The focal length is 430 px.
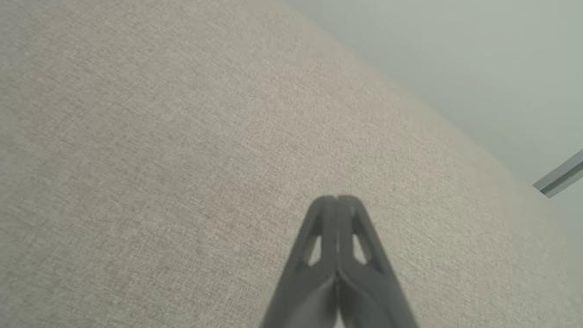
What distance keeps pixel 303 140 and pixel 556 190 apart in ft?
2.666

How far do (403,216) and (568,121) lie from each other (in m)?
0.690

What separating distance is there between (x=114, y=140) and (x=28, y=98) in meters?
0.042

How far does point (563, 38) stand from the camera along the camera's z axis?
718 millimetres

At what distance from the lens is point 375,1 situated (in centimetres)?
76.9

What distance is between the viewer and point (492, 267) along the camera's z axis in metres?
0.331

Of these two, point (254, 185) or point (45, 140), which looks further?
point (254, 185)

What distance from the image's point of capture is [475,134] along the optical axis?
864 mm

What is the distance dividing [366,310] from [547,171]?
96.6cm

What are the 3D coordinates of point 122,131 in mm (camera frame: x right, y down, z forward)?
(-86, -17, 233)

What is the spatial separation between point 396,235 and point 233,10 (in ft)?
0.787

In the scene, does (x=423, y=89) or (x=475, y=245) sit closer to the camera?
(x=475, y=245)

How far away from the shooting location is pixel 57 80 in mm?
233

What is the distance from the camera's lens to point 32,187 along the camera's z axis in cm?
19.3

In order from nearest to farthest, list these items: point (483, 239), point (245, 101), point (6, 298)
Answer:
point (6, 298) < point (245, 101) < point (483, 239)

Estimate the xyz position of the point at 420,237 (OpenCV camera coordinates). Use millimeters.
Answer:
(95, 55, 305)

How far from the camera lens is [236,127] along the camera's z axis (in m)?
0.279

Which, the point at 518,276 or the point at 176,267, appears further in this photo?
the point at 518,276

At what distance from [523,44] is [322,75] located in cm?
54.6

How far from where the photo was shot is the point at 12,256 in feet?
0.575

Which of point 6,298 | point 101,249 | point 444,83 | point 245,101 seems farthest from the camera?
point 444,83

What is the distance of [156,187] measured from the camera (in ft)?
0.731

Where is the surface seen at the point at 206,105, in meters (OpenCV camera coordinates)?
(-0.052, -0.037, 0.278)
